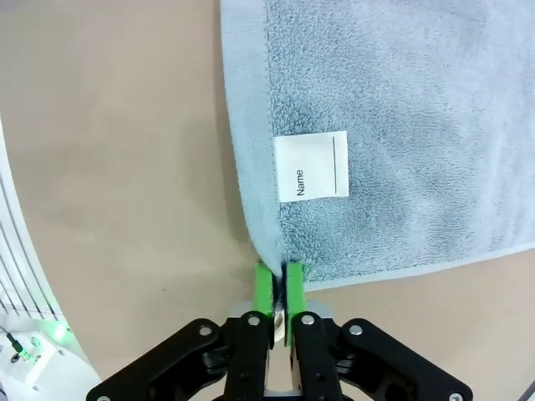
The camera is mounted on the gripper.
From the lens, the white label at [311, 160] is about 13.6 centimetres away.
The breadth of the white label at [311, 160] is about 3.3 centimetres.
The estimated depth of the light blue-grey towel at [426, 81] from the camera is 12.4 centimetres.
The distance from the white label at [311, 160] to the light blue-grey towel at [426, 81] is 7.0 centimetres.
